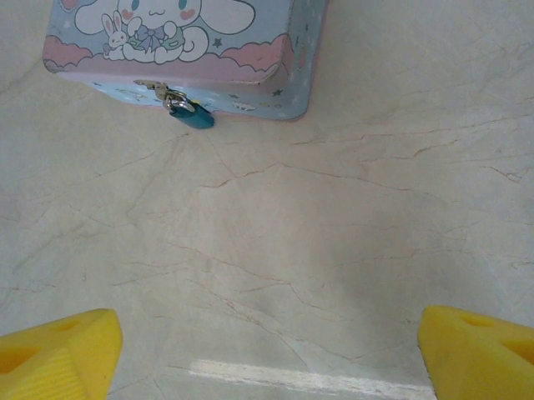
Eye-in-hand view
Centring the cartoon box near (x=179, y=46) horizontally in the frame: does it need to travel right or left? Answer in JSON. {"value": "right"}
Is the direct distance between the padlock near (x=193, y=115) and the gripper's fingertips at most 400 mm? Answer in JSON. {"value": true}
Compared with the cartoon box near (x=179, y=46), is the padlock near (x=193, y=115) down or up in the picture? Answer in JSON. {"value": "down"}
